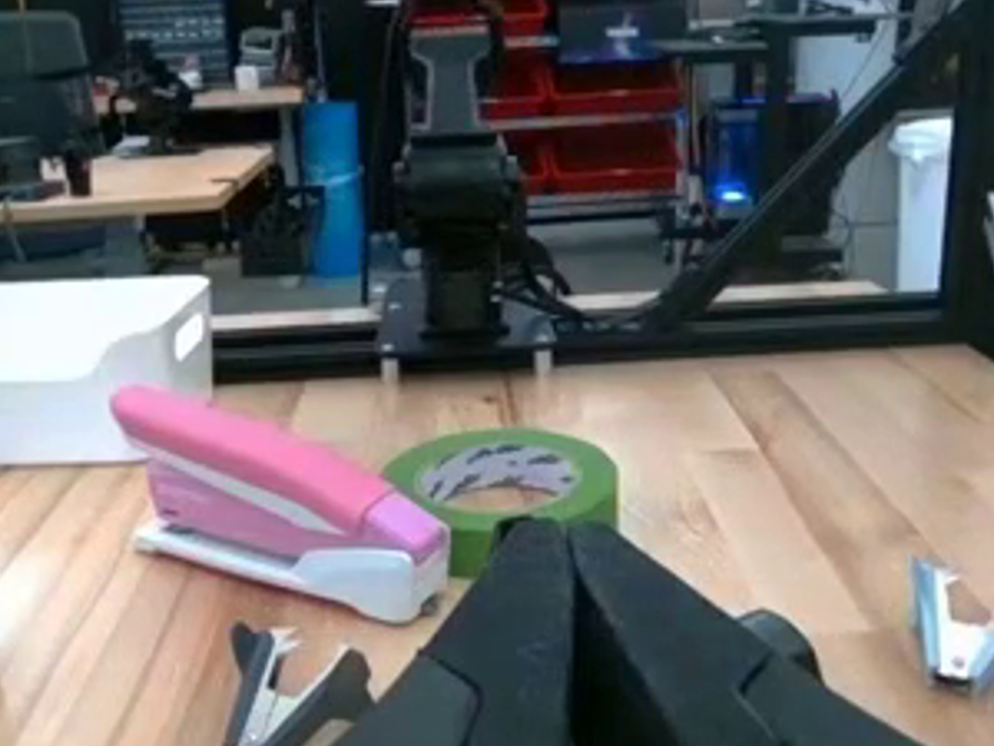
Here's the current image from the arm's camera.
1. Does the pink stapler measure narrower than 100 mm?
yep
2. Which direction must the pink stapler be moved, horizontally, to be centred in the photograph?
right
